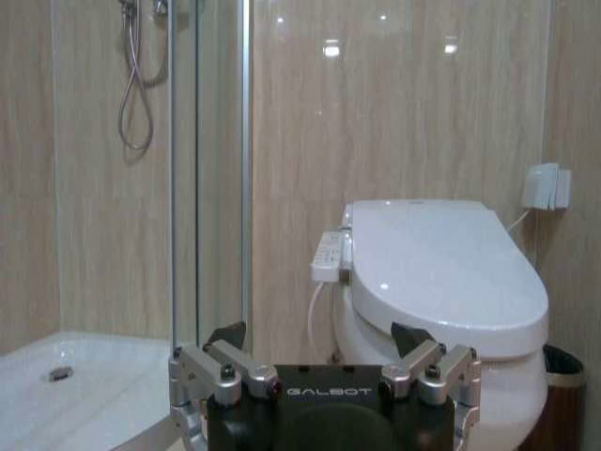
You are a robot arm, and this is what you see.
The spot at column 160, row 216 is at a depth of 124.5 cm.
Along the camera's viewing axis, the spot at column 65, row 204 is 128.3 cm out.
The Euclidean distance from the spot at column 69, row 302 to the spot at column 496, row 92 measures 182.5 cm.
